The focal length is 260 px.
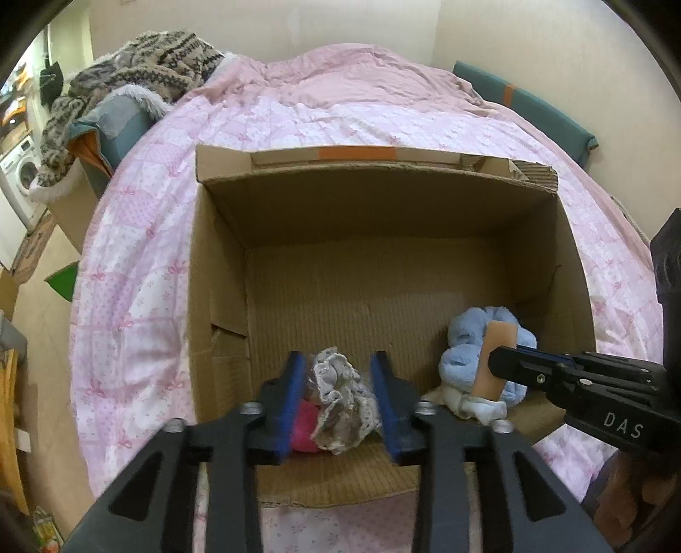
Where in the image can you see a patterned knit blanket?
(140, 60)

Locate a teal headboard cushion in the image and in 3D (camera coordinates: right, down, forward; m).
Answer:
[524,106], at (0.830, -0.813, 0.724)

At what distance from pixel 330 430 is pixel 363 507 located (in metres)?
0.09

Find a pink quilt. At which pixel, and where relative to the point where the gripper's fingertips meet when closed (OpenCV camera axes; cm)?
[140,272], offset (-22.9, -5.4, 11.2)

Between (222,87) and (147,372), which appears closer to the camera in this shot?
(147,372)

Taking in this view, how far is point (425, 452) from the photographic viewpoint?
62 mm

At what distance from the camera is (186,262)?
10.33 inches

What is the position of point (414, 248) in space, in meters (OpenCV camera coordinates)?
(0.074, -0.040, 0.243)

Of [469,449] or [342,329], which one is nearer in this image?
[469,449]

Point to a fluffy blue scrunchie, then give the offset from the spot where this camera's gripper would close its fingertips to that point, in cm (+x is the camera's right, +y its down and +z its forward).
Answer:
(473, 353), offset (10.7, 1.6, 5.2)

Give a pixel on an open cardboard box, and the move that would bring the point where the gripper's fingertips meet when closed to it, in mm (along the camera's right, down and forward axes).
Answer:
(217, 298), offset (-75, -29, 21)

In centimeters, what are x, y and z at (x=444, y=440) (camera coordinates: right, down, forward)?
(3.0, 4.3, 6.1)

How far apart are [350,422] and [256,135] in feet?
1.77

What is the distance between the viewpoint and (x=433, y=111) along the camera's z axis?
2.379ft

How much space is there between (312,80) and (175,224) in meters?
1.02

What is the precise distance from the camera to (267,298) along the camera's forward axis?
0.22 m

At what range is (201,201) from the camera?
0.432 feet

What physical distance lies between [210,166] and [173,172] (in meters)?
0.27

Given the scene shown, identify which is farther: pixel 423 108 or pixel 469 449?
pixel 423 108

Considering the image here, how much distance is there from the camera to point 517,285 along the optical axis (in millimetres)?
231

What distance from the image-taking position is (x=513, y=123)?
66.8 centimetres

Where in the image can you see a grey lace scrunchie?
(341,400)

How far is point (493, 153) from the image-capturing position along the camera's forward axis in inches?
20.80
